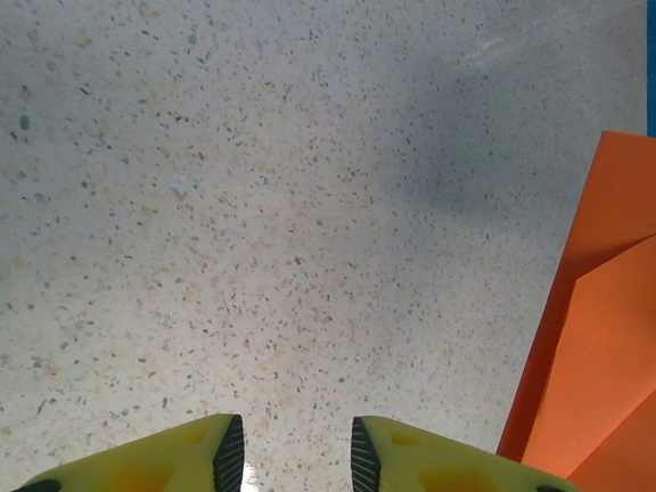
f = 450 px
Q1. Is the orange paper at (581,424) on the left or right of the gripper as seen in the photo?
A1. right

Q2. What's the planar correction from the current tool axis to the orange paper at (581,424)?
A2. right by 11.0 cm and down by 5.7 cm

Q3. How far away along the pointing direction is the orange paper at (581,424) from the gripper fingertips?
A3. 5.9 cm

